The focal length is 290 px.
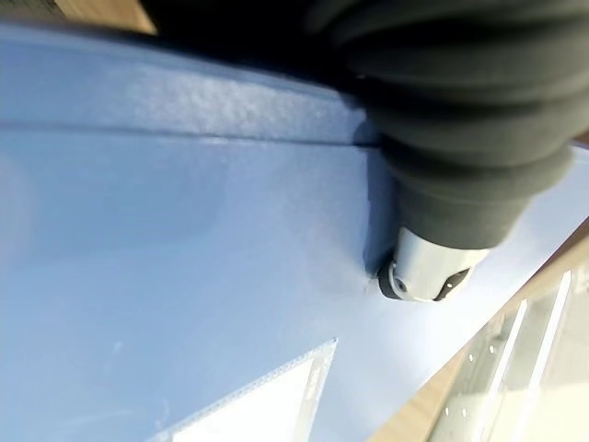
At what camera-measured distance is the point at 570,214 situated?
0.589ft

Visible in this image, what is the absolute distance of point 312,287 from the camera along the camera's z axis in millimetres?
97

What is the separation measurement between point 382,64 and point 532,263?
0.628 feet

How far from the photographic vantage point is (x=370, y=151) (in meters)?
0.079

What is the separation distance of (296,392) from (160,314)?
0.071 metres

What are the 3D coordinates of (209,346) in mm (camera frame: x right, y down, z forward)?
(-26, 31, 81)

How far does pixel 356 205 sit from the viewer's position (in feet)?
0.289

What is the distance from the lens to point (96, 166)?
0.052 m

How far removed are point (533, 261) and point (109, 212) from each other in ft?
0.755

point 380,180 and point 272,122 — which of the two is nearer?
point 272,122

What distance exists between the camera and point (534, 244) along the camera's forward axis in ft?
0.584

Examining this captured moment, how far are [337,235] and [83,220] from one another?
0.212ft

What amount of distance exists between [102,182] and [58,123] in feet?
0.036

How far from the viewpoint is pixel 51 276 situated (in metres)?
0.054

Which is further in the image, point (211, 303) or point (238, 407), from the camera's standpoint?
point (238, 407)

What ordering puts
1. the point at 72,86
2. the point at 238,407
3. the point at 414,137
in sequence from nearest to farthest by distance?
the point at 72,86
the point at 414,137
the point at 238,407

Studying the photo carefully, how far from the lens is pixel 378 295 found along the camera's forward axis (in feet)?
0.369

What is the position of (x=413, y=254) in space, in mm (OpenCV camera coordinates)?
(34, 5, 87)

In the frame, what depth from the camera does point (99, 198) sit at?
53mm

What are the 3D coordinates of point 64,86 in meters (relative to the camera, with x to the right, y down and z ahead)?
(-0.037, -0.024, 0.045)

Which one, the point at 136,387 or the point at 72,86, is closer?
the point at 72,86

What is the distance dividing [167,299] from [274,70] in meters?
0.056

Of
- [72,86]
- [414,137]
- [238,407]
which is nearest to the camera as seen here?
[72,86]
